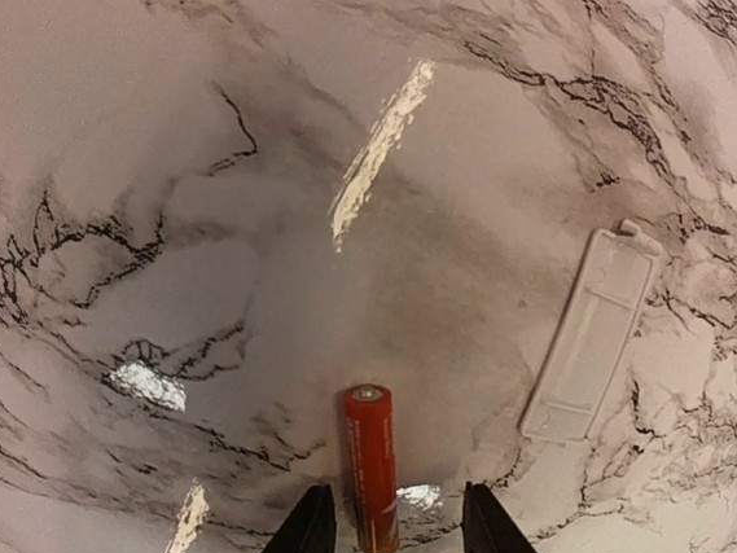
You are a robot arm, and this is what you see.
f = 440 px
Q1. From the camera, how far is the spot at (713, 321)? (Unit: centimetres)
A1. It's about 11.2 cm away.

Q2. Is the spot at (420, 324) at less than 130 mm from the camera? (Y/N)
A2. Y

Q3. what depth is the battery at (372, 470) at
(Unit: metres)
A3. 0.089 m or so.

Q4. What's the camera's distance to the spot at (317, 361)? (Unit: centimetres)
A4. Somewhere near 9.0 cm.

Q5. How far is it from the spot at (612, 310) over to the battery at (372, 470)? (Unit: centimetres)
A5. Around 7.2 cm, point to point.

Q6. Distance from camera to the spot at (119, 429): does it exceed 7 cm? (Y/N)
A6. Y

